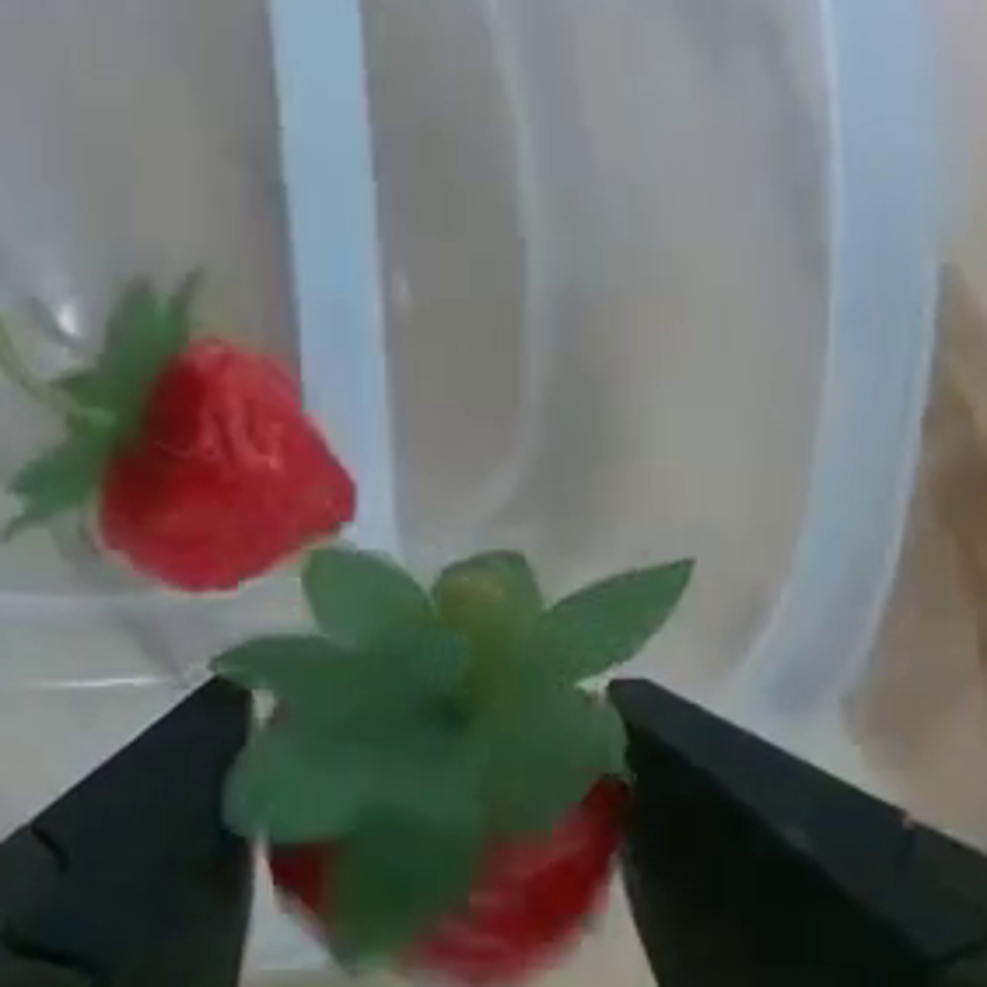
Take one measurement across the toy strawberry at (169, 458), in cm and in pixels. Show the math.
Physical size ≈ 4.5 cm
Edges: (140, 284), (192, 591)
Size in pixels = sqrt((192 - 140)^2 + (591 - 284)^2) = 311 px
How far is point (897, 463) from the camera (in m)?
0.18
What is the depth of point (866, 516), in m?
0.18
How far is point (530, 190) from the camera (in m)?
0.16
